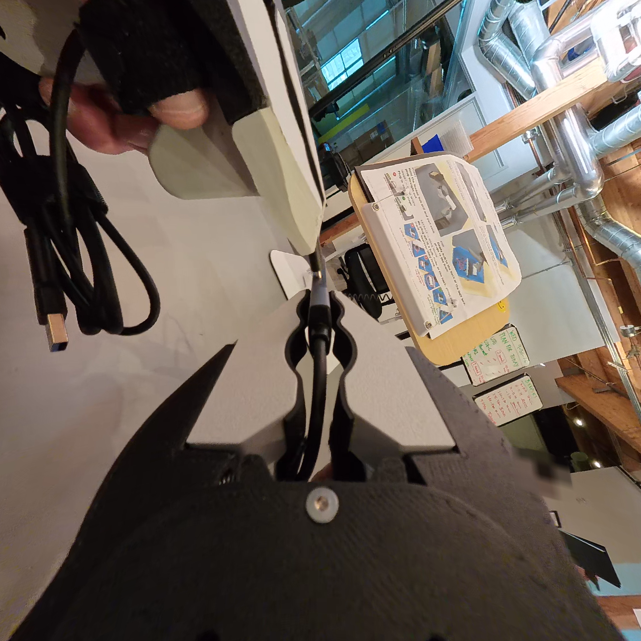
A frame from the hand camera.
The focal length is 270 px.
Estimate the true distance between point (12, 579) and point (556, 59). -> 3.765 metres
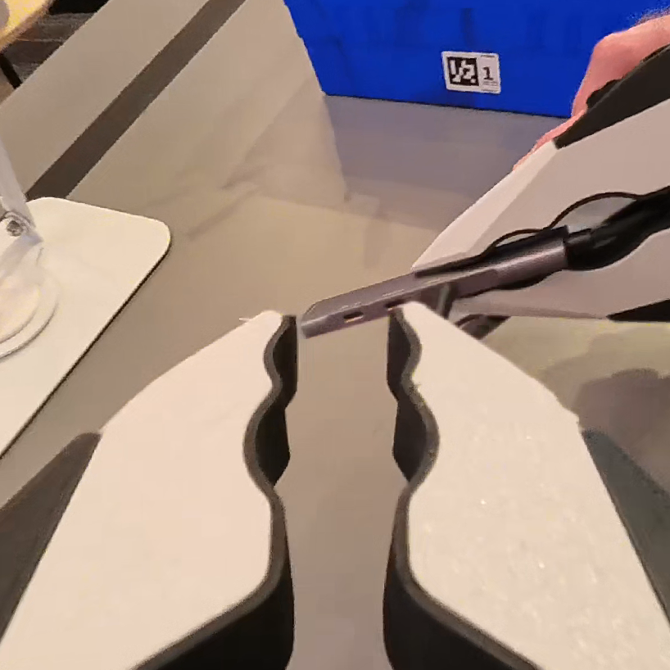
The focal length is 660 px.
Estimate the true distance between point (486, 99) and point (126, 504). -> 0.462 metres
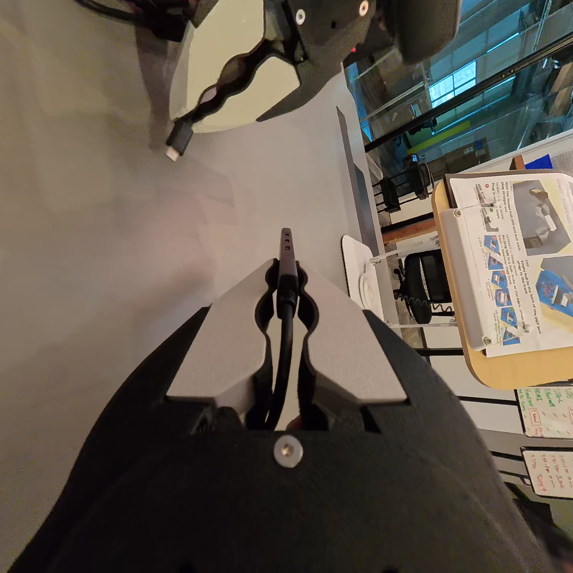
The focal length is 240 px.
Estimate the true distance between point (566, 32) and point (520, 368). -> 4.938 metres
